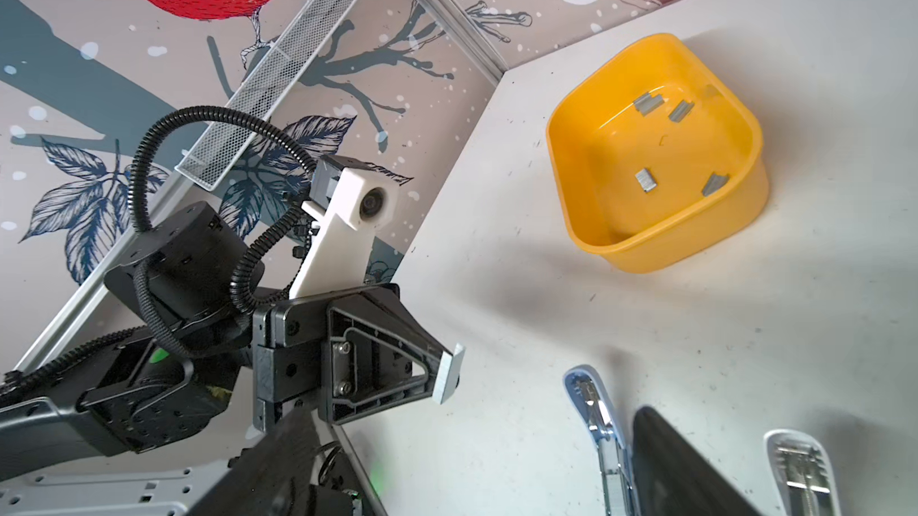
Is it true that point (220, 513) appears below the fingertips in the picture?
Yes.

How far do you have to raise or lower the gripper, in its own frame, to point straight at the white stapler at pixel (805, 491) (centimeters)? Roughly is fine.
The TCP, moving up or down in the end effector's frame to center on the white stapler at pixel (805, 491), needs to go 12 cm down.

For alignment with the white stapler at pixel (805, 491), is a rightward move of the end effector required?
Yes

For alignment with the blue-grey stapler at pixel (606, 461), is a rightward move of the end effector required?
Yes

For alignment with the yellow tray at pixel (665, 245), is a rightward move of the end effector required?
Yes

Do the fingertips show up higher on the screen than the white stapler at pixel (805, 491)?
Yes.

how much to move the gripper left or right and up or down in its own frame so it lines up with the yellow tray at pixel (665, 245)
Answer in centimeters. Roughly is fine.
To line the gripper up with the yellow tray at pixel (665, 245) in its own frame, it should move 16 cm right and 8 cm down.

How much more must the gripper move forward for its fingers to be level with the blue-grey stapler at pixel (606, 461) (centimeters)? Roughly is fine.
Roughly 11 cm.

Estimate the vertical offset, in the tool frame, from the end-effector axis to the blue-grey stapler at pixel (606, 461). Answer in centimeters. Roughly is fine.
The up/down offset of the blue-grey stapler at pixel (606, 461) from the tool axis, in gripper coordinates, is 19 cm down.

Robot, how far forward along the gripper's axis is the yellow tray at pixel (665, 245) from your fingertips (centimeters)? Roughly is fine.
The yellow tray at pixel (665, 245): 20 cm.

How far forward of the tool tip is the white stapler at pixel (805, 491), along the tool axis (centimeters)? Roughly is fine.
The white stapler at pixel (805, 491) is 5 cm ahead.

